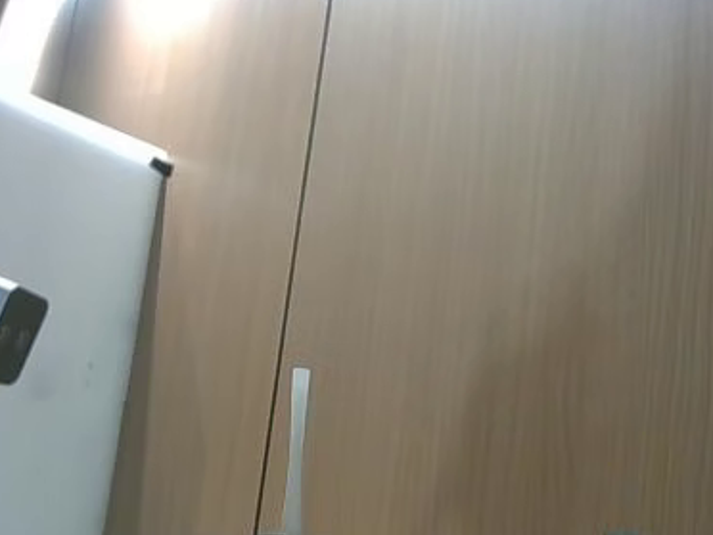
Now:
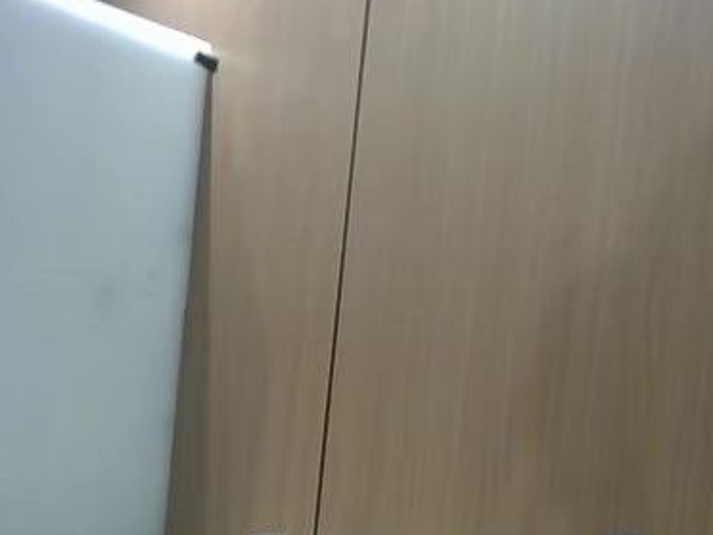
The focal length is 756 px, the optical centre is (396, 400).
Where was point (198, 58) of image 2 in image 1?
[154, 163]
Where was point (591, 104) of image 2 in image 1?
[511, 204]
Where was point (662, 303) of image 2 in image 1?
[577, 383]
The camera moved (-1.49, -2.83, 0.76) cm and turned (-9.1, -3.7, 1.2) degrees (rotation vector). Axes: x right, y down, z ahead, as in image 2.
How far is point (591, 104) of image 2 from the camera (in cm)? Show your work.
Match in image 1: (511, 204)
Lens distortion: small
With the camera's turn undone = (511, 204) rotated by (9.1, 3.7, -1.2) degrees = (564, 63)
Parallax in y = 63 - 104 = -41 px
Pixels from centre = 63 - 400 = -337 px
Depth = (focal length × move down - pixels from centre × move ahead) / parallax = (756 × (-2.83) - (-337) × 0.76) / (-41) = (-2139.48 - (-256.12)) / (-41) = -1883.36 / (-41) = 45.9 cm
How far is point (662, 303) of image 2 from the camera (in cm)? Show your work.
Match in image 1: (577, 383)
Lens distortion: small
With the camera's turn undone = (577, 383) rotated by (9.1, 3.7, -1.2) degrees = (631, 255)
Parallax in y = 255 - 303 = -48 px
Pixels from centre = 255 - 400 = -145 px
Depth = (focal length × move down - pixels from centre × move ahead) / parallax = (756 × (-2.83) - (-145) × 0.76) / (-48) = (-2139.48 - (-110.2)) / (-48) = -2029.28 / (-48) = 42.3 cm
